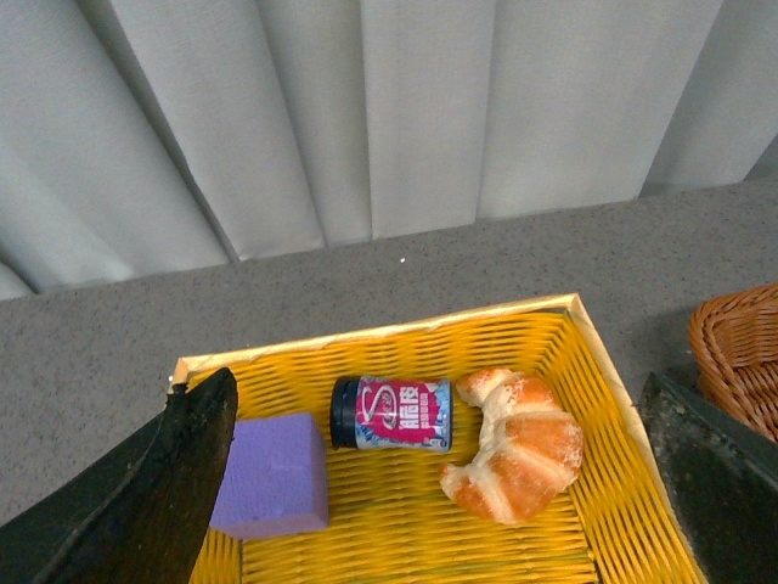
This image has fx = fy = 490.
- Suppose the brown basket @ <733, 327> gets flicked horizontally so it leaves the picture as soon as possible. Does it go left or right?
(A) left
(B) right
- B
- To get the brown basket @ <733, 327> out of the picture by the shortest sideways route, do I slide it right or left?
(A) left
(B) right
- B
